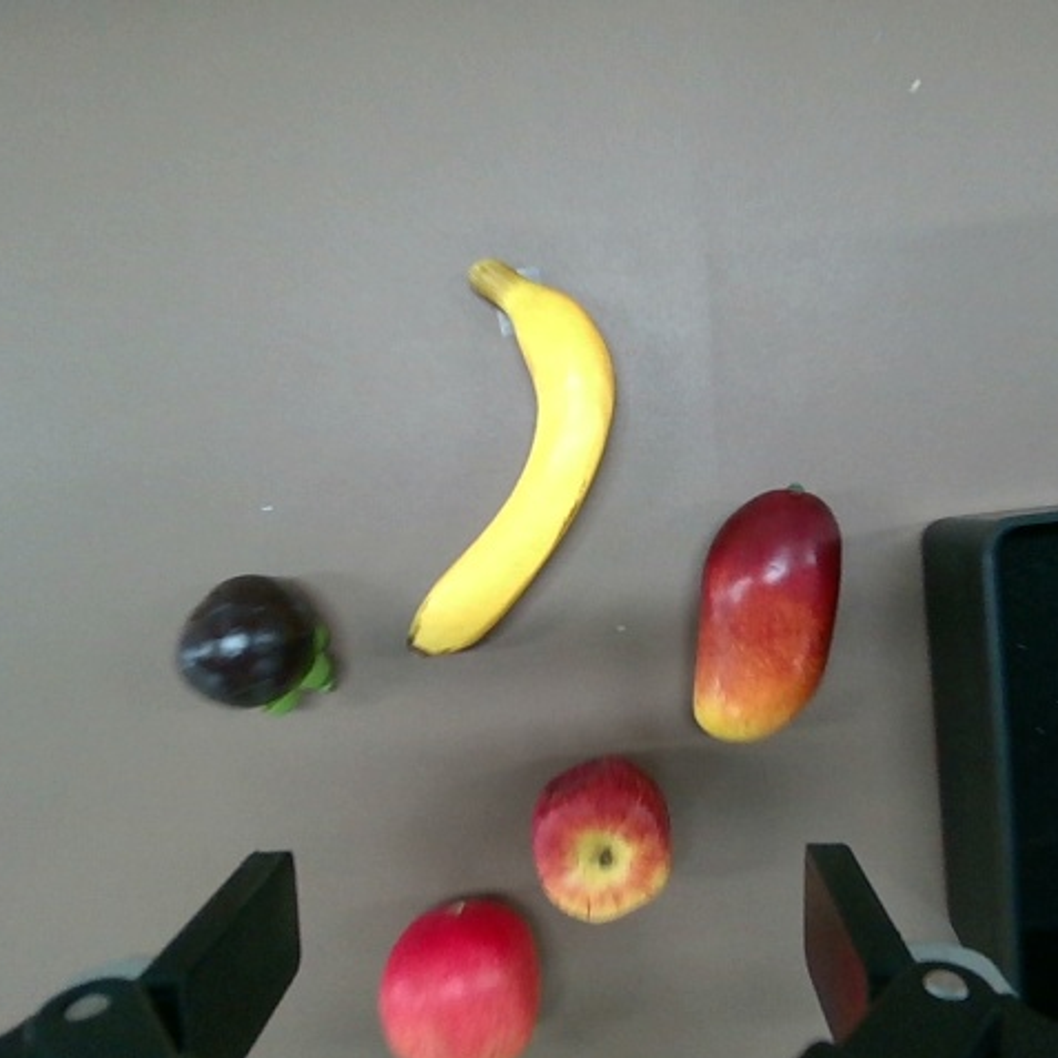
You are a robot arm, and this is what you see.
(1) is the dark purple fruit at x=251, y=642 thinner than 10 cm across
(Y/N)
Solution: Y
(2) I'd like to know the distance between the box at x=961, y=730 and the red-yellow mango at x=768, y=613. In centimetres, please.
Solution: roughly 11.0 cm
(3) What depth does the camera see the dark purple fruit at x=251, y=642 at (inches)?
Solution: About 15.1 in from the camera.
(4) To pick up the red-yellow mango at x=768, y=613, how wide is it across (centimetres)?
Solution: That'd be about 6.0 cm.
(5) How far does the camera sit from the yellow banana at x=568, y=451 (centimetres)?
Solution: Roughly 39.0 cm from the viewpoint.
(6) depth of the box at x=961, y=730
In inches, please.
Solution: 15.6 in, roughly.
